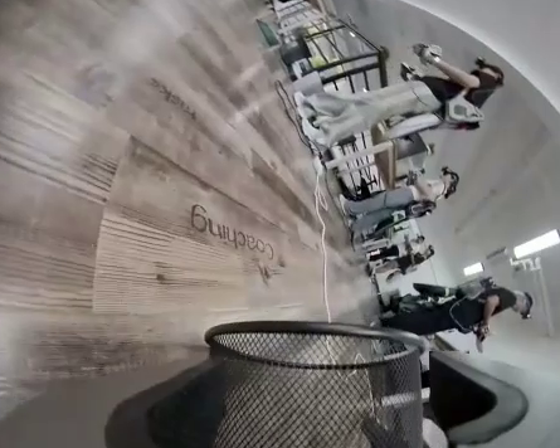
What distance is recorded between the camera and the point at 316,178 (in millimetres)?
1243

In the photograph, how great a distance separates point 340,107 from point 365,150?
59.9cm

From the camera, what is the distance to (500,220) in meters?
2.525

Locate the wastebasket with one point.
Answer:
(316, 441)

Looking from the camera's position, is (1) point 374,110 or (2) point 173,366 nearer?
(2) point 173,366

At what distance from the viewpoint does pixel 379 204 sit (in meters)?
2.166

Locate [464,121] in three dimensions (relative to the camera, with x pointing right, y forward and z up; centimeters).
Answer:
(124.8, 91.8, 83.4)

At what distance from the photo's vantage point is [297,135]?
3.753 ft

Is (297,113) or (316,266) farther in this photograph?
(297,113)

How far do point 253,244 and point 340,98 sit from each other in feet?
4.954

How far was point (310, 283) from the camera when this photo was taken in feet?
1.825

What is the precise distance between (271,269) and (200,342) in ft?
0.712

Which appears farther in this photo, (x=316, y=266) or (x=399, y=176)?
(x=399, y=176)

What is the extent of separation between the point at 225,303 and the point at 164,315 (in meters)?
0.094

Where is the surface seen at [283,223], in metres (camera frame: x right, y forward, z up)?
(0.010, 0.539, 0.002)

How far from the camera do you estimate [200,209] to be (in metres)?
0.289

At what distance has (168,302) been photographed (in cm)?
19.0

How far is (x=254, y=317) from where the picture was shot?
0.296 m
